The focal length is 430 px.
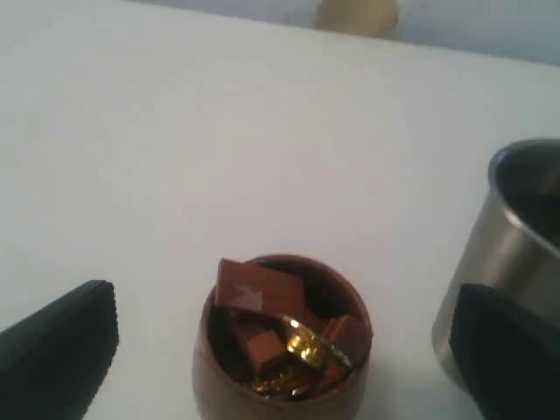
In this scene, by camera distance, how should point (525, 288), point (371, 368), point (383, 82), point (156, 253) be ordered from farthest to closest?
1. point (383, 82)
2. point (156, 253)
3. point (371, 368)
4. point (525, 288)

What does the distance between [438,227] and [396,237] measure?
0.116ft

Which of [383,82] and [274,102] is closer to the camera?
[274,102]

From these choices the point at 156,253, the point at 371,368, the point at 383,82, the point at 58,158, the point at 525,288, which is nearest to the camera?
the point at 525,288

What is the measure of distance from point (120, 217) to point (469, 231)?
24.6cm

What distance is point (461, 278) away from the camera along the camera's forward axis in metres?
0.205

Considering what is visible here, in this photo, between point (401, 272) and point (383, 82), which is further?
point (383, 82)

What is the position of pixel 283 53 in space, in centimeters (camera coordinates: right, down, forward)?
(0.6, -16.6, 52.3)

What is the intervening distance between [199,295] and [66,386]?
0.545 feet

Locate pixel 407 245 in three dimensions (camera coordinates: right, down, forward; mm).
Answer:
(89, 38, 297)

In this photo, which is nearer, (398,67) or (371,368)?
(371,368)

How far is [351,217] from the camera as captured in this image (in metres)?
0.314

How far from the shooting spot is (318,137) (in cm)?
39.0

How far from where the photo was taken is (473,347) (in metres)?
0.102

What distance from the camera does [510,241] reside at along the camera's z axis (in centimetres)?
16.3

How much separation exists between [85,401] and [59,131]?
31.3 cm

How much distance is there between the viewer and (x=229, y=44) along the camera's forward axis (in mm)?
529

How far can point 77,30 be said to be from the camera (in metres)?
0.514

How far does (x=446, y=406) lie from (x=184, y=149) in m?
0.258

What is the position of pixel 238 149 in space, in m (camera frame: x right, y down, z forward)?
(-0.034, -0.035, 0.366)

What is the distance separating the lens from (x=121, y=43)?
1.644 feet

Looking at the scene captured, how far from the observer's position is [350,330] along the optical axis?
15.7 centimetres

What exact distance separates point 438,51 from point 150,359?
20.62 inches
